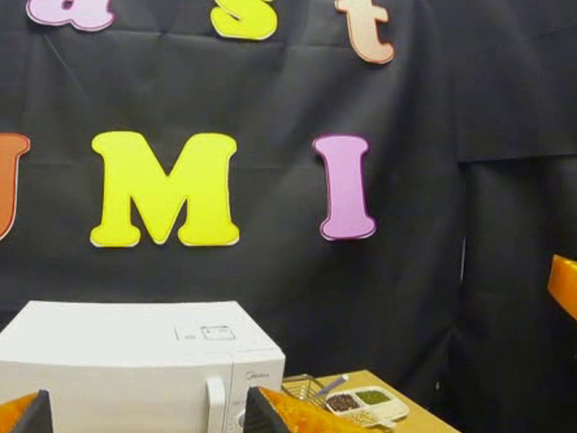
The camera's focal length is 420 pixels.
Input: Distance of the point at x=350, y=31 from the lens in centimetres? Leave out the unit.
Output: 109.1
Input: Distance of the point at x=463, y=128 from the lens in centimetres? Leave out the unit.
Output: 116.3
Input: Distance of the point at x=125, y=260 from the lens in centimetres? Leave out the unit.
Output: 85.4
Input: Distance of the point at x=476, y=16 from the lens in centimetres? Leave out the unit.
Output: 105.4
